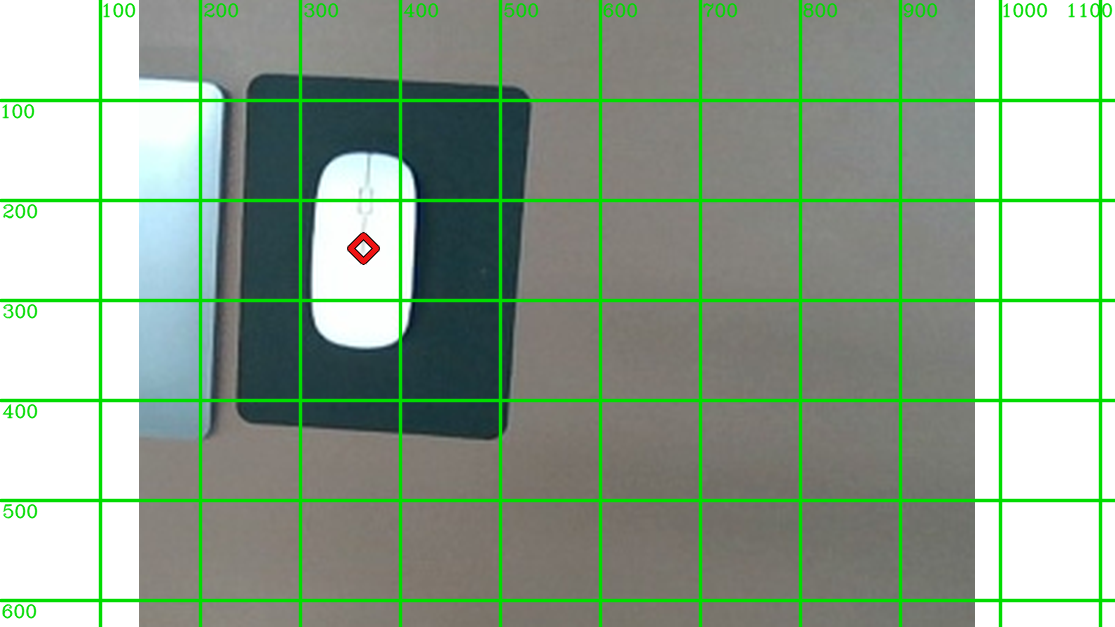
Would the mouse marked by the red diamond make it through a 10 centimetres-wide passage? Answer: yes
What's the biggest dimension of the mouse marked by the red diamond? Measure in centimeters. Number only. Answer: 11.4
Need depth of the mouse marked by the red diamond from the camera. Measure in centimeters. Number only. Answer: 62.2
